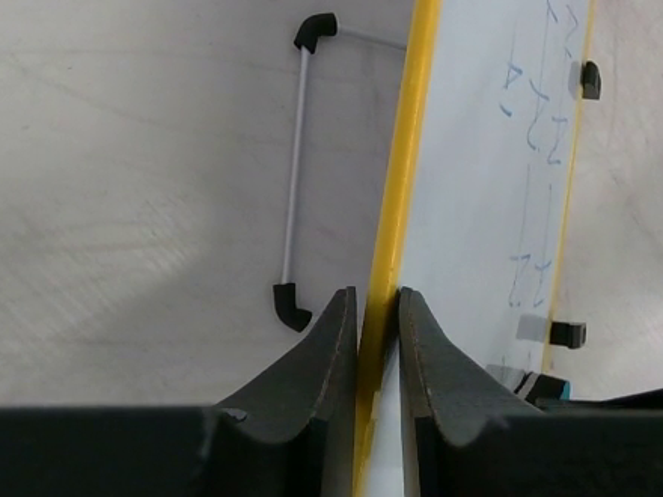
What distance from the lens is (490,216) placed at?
211 millimetres

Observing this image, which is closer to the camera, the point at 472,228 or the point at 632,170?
the point at 472,228

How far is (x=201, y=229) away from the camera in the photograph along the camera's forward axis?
0.278 meters

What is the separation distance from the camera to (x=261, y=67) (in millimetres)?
289

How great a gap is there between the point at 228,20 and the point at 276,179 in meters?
0.079

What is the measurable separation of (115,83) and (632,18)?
322mm

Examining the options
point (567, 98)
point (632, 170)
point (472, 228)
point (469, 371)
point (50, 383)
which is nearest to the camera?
point (469, 371)

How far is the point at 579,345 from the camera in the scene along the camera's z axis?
0.332 metres

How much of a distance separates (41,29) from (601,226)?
31.9cm

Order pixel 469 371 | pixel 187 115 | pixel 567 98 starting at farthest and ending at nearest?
pixel 567 98 > pixel 187 115 > pixel 469 371

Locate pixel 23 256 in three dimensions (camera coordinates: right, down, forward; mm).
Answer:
(-126, 3, 255)

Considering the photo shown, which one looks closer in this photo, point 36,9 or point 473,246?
point 473,246

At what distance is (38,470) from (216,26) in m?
0.278

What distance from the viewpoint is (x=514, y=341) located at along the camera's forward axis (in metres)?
0.266

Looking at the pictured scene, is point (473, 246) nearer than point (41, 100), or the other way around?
point (473, 246)

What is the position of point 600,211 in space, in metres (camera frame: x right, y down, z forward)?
(0.169, -0.023, 0.357)

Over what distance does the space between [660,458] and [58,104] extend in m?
0.276

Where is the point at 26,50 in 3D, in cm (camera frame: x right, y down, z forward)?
(-12.8, -8.3, 25.7)

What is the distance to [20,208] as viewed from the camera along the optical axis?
255 millimetres

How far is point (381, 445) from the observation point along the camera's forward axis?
15.1 cm

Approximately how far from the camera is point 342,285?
29.9 centimetres

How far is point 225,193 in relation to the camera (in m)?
0.282

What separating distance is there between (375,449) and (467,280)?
0.232 feet
